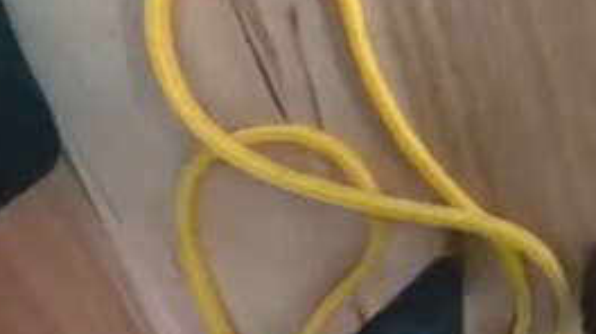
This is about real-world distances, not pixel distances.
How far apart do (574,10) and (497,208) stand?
0.030 meters

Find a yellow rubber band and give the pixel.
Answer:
(339, 183)

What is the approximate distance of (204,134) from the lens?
0.354 feet

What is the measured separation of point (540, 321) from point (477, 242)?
16 mm

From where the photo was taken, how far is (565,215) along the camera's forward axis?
97 millimetres

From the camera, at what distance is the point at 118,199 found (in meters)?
0.122

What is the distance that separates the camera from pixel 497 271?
105 mm

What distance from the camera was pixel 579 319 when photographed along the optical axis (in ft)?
0.339

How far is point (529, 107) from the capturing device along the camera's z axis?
0.093 m

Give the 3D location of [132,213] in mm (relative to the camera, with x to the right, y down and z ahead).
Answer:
(-25, 7, 122)

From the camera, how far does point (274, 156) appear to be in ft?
0.358

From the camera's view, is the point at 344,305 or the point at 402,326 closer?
the point at 402,326

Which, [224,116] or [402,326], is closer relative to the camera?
[402,326]

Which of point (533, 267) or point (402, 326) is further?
point (533, 267)

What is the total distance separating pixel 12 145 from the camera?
111mm

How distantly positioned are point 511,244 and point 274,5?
0.046m

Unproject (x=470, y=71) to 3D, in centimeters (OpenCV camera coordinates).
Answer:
(2.2, -1.3, 9.3)

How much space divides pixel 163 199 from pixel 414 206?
40 mm
